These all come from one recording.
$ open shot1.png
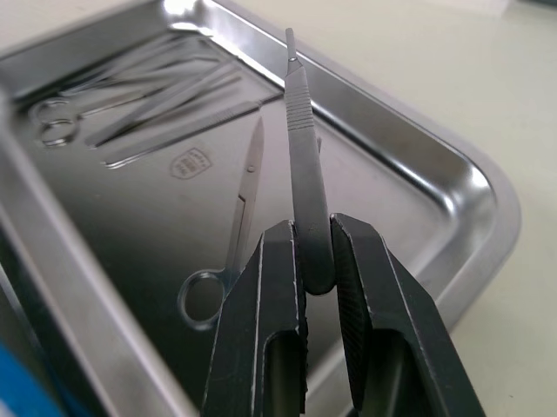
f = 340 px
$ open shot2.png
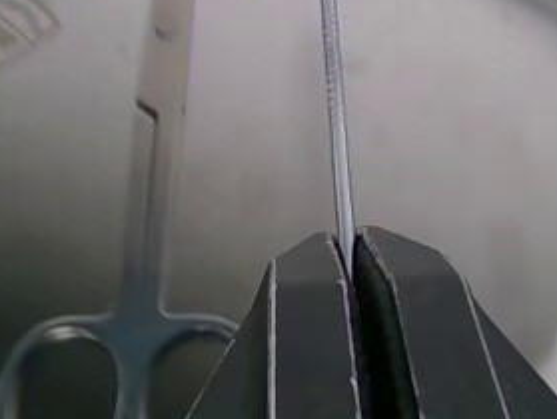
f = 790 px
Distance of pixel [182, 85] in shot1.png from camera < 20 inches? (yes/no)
yes
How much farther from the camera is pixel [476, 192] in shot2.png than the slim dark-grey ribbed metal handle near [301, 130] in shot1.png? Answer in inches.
1.1
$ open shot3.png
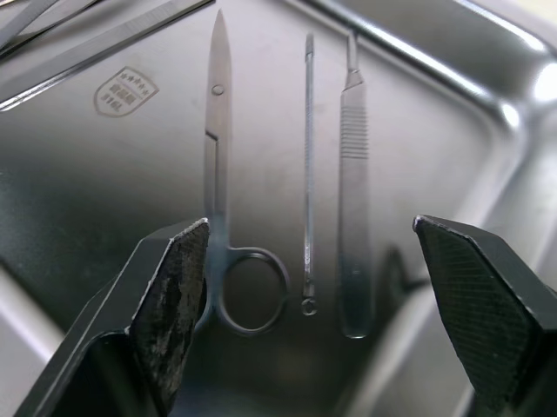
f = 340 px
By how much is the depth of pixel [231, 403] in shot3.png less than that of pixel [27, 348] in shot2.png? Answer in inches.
1.4
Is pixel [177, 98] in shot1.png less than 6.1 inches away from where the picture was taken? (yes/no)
no
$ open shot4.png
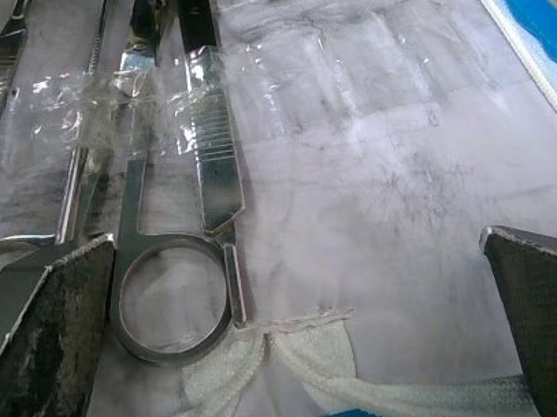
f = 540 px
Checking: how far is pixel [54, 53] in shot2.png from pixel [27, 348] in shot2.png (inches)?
2.7
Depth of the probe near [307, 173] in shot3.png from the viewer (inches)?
4.9
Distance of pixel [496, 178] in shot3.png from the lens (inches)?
5.0
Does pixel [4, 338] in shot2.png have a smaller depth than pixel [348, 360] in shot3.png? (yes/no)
no
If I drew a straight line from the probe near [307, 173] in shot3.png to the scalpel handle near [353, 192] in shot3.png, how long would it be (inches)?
0.7
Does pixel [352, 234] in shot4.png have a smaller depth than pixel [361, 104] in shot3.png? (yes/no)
yes
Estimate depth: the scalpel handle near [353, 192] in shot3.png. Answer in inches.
4.8
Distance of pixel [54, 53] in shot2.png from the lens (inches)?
6.4
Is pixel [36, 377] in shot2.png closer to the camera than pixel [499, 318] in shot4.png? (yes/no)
no
